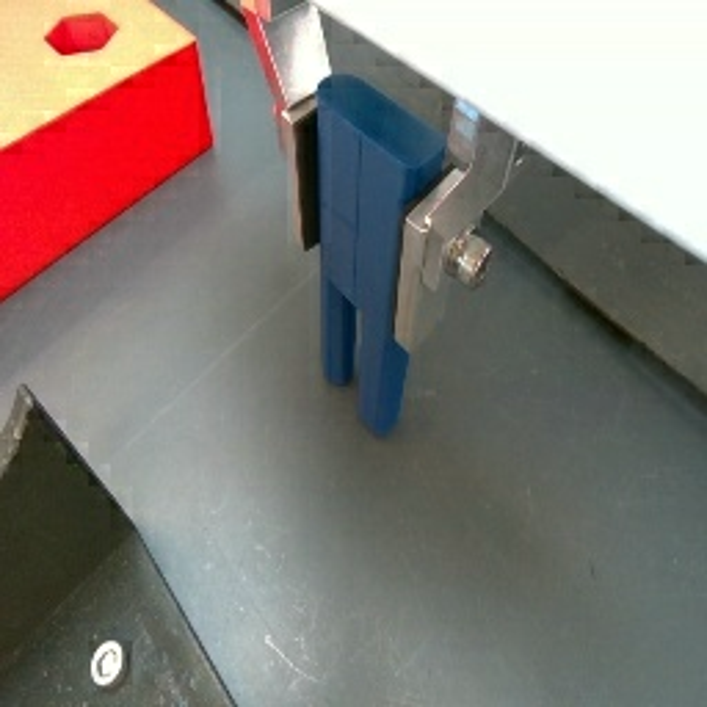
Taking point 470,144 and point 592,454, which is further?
point 592,454

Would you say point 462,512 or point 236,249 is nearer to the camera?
point 462,512

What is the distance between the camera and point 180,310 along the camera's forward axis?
0.688 ft

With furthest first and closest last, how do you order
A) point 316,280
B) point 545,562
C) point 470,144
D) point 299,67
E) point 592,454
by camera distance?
1. point 316,280
2. point 592,454
3. point 545,562
4. point 299,67
5. point 470,144

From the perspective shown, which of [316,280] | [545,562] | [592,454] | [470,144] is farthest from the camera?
[316,280]

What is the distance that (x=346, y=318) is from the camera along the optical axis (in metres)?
0.17

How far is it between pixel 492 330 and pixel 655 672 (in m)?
0.12

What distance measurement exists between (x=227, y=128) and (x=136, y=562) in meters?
0.20

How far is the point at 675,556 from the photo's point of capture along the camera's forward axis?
16.9cm

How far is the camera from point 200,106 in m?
0.25

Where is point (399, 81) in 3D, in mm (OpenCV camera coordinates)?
(33, -126, 264)

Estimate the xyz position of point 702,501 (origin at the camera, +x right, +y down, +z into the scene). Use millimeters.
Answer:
(150, 47, 179)

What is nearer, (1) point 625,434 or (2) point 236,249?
(1) point 625,434

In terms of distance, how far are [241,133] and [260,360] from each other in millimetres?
133

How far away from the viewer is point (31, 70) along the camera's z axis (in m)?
0.20

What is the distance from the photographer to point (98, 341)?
20.0 centimetres

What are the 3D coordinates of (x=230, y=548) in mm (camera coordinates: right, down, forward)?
(-43, 55, 162)

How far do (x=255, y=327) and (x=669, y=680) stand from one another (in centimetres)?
19.2

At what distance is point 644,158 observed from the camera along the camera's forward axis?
0.06 m

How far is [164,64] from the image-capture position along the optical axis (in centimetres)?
22.0

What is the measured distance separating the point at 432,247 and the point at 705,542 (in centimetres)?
15.9

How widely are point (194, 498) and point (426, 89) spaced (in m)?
0.21

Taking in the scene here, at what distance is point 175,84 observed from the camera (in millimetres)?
229
